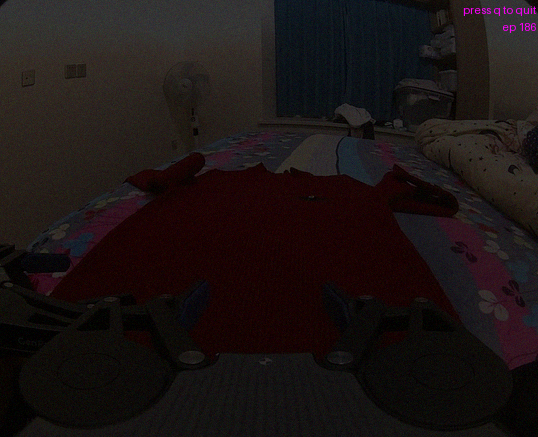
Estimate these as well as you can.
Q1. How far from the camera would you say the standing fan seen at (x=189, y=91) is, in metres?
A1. 1.88 m.

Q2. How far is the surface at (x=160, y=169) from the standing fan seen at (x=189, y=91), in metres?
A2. 1.43 m.

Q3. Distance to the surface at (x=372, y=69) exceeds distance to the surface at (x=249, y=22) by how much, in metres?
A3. 0.43 m.

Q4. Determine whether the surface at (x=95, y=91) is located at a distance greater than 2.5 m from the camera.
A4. No.

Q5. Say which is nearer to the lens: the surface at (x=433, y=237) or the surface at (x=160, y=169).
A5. The surface at (x=433, y=237).

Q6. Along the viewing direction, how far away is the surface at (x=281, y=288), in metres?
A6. 0.28 m.

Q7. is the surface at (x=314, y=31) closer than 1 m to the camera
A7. No.

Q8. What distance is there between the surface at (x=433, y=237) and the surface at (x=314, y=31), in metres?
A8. 2.85 m.

